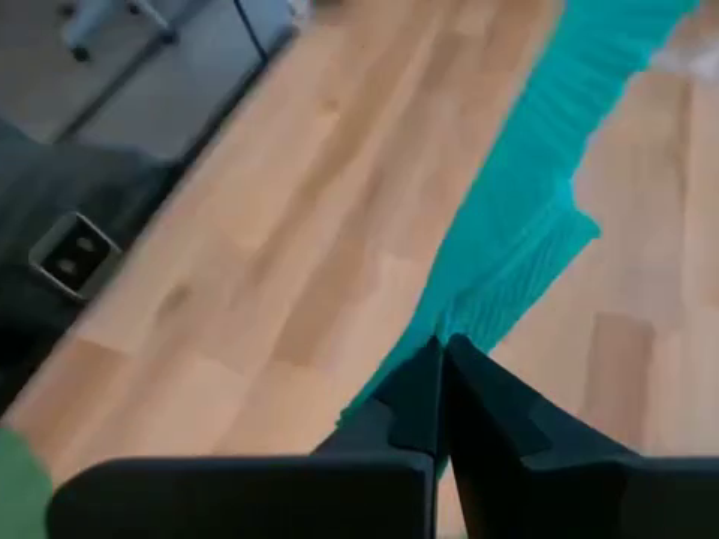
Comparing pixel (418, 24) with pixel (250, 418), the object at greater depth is pixel (418, 24).
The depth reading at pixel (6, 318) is 46.7 cm.
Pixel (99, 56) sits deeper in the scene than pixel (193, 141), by 170.0 cm.
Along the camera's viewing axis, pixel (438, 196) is 33.9 cm out.
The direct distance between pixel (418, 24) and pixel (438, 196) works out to 22.5 cm.
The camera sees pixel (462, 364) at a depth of 8.6 cm.
